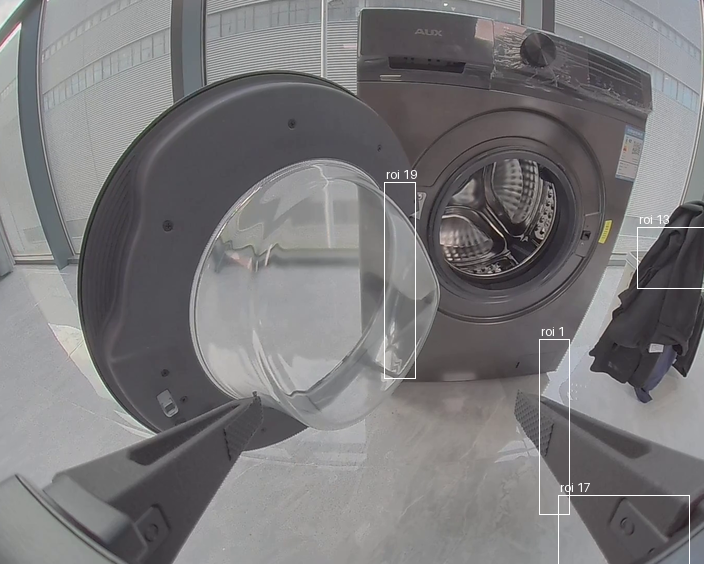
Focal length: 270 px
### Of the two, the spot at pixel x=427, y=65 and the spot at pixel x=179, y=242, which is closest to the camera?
spot at pixel x=179, y=242

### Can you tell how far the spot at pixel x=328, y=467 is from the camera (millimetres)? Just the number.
558

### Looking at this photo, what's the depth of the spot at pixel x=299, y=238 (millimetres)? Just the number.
246

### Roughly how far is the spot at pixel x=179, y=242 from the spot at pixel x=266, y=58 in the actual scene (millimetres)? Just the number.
1242

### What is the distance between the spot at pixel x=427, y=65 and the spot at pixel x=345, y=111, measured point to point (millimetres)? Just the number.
218

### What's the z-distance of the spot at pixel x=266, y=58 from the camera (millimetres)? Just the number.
938

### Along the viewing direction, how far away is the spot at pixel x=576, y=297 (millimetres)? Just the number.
528

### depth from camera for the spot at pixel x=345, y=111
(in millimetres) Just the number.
243

